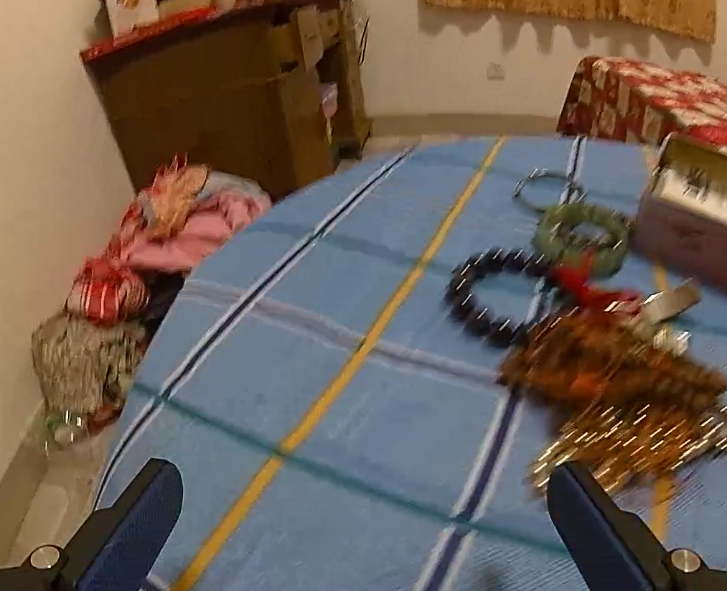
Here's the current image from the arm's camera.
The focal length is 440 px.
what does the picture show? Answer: It shows a robot or hand-held gripper's view of a blue-covered table with bracelets and other trinkets on it, in a room with fabric piled on the floor.
Give me the range from the camera to the blue checked tablecloth near (329, 387). Tell me briefly. Answer: Depth: 20.1 centimetres.
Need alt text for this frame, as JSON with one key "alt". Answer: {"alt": "Gripper over a blue striped tablecloth with bracelets and beaded items, and a pile of fabric on the floor behind"}
whats closer to the camera pixel (186, 73) or pixel (608, 518)
Tell me briefly. Answer: Pretty sure it's pixel (608, 518).
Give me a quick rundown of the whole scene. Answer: A gripper is over a table with a blue striped cloth, holding bead bracelets, a green ring-shaped piece, and some brown and gold items beside a box. Behind it are a pile of clothes or fabric on the floor, a brown piece of furniture with a red top, and a red patterned cover on the right. The walls are pale, with a yellowish curtain at the top.
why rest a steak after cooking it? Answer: Resting lets the juices settle so less runs out when you cut it.
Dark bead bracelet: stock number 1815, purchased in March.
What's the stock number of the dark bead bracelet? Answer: The dark bead bracelet's stock number is 1815.
Judging from the image, how far is pixel (646, 106) from the blue checked tablecloth near (329, 387)? Tell me briefly. Answer: Straight line: 90.2 centimetres.
